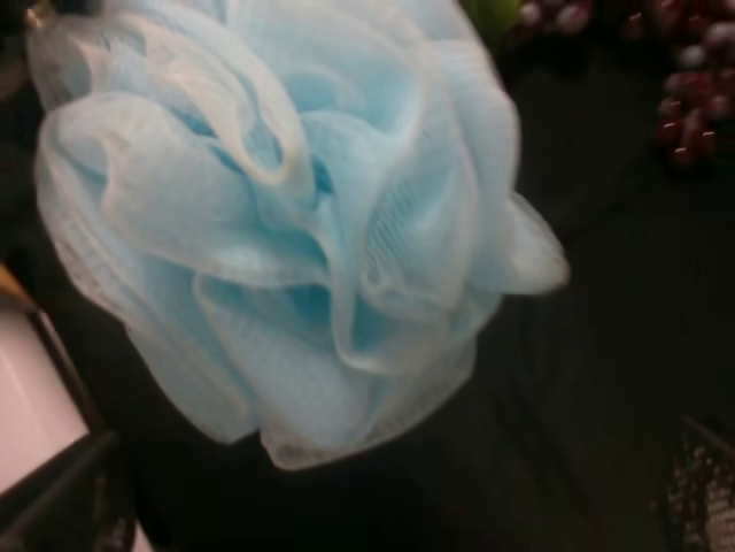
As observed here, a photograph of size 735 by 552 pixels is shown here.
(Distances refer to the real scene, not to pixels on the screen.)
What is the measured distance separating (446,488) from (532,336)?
0.110 meters

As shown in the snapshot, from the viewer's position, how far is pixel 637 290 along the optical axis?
1.494 feet

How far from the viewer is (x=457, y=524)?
0.416 metres

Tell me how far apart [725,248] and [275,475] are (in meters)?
0.327

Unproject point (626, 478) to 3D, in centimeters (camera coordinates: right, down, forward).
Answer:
(15.9, 12.1, 42.5)

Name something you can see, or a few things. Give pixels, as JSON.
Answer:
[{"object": "pouf", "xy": [299, 219]}, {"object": "green leaf", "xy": [494, 14]}]

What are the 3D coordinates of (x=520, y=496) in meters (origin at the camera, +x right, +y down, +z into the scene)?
(0.094, 0.130, 0.422)

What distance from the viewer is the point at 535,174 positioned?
47.4 centimetres

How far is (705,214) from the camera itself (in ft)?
1.540

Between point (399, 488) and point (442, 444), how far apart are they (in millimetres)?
37

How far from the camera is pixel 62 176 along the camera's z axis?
0.534 feet

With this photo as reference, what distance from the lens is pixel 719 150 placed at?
0.479 metres

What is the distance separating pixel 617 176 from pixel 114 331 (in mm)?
348

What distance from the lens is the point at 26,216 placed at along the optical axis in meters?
0.456

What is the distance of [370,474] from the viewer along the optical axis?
42.2 centimetres
